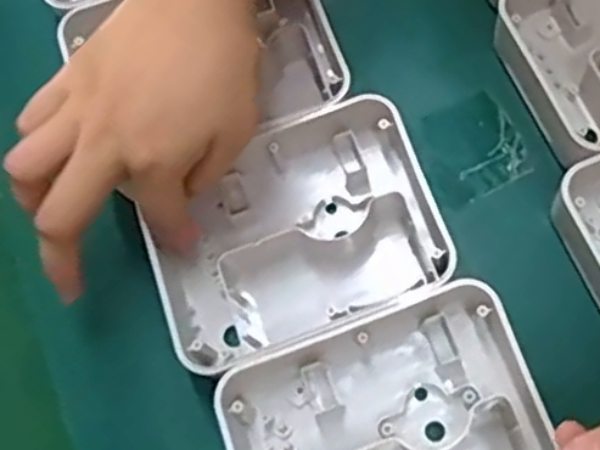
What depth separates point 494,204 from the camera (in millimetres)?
402

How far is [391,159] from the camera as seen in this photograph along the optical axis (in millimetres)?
406

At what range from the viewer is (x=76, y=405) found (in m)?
0.424

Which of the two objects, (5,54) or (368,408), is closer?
(368,408)

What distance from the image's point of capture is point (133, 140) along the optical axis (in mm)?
322

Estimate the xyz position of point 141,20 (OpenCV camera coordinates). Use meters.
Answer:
(-0.062, -0.081, 0.324)

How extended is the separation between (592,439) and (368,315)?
0.414ft

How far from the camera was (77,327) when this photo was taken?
423 millimetres

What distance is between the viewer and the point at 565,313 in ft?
1.278

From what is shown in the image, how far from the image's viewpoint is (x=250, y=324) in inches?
15.42

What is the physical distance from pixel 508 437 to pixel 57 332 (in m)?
0.223

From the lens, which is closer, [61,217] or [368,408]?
[61,217]

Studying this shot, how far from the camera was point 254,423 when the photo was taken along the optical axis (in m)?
0.379

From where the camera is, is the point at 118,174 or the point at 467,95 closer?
the point at 118,174

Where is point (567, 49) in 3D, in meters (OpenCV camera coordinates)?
(0.142, -0.093, 0.418)

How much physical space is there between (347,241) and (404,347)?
0.058 m

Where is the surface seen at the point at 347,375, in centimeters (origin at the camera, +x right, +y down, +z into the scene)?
(2.2, 6.8, 38.0)

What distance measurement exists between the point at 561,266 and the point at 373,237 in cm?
9.4

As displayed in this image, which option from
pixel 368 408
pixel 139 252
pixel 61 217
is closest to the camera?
pixel 61 217

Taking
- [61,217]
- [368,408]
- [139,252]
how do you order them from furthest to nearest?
[139,252] > [368,408] > [61,217]

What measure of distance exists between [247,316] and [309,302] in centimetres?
3.0

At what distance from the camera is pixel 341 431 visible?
373mm

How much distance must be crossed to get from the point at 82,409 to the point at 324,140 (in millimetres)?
178
